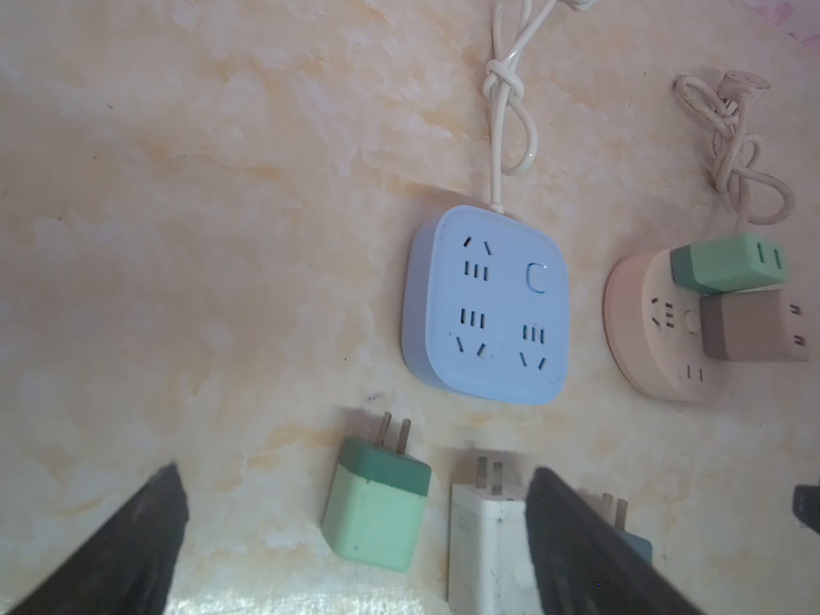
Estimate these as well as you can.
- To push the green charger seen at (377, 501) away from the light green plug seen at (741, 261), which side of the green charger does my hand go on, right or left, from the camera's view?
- Right
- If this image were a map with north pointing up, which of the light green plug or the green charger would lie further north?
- The light green plug
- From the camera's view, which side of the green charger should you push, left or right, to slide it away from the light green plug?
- Right
